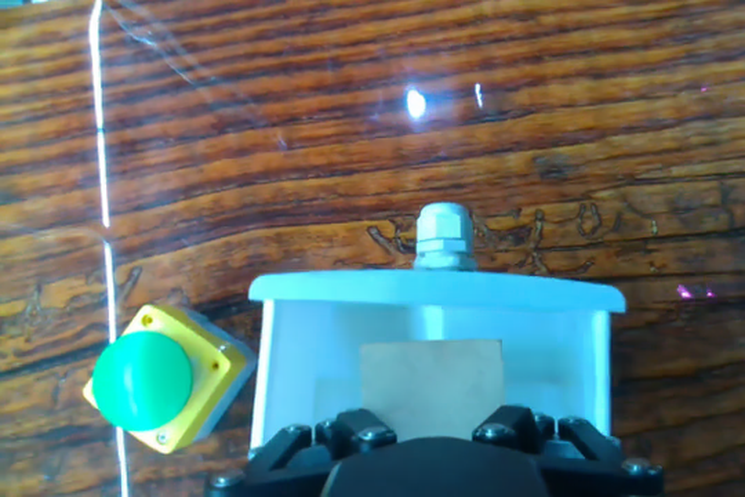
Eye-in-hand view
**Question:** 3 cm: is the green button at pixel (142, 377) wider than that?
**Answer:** Yep.

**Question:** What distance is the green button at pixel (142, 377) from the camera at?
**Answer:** The depth is 37.2 cm.

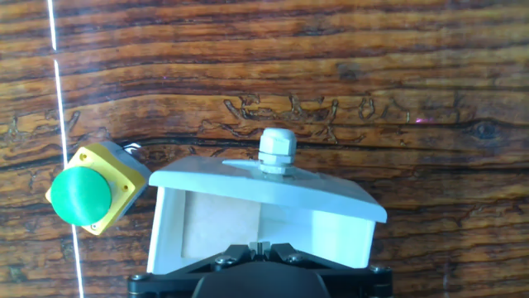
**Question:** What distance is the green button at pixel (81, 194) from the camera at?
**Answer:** The depth is 36.6 cm.

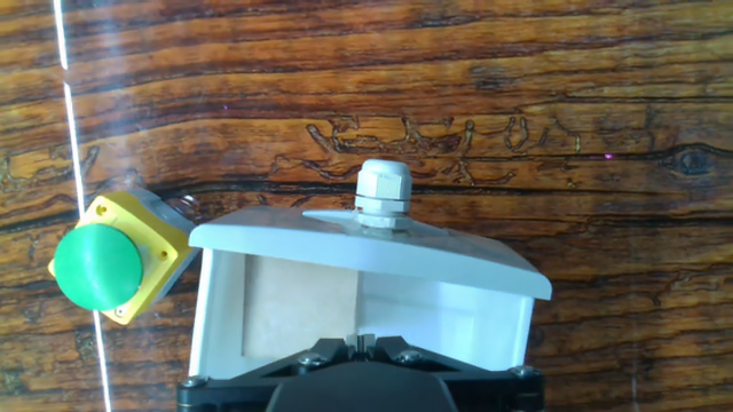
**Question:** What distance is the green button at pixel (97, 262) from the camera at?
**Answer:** The depth is 34.4 cm.

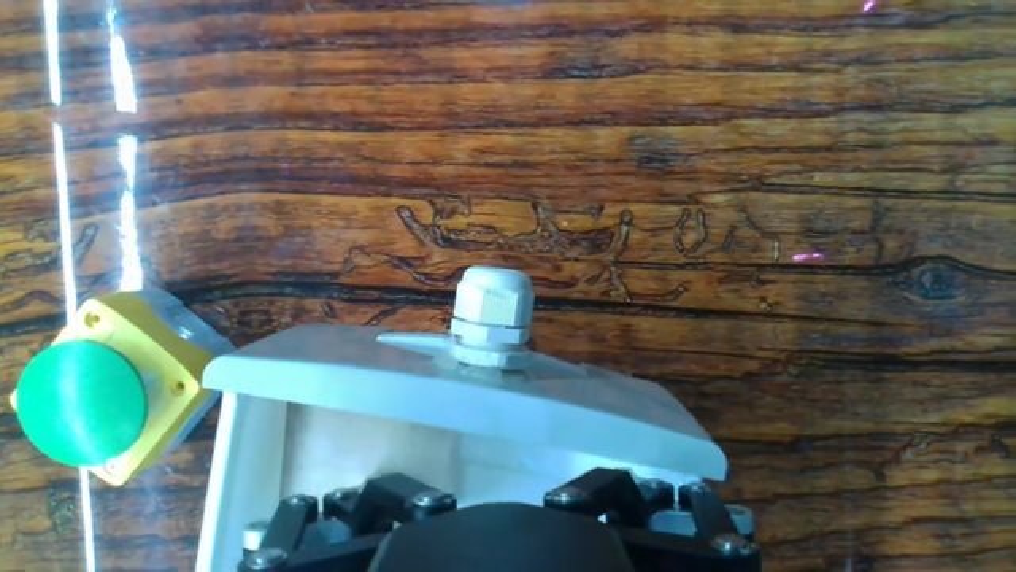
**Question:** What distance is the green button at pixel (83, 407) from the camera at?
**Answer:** The depth is 33.0 cm.

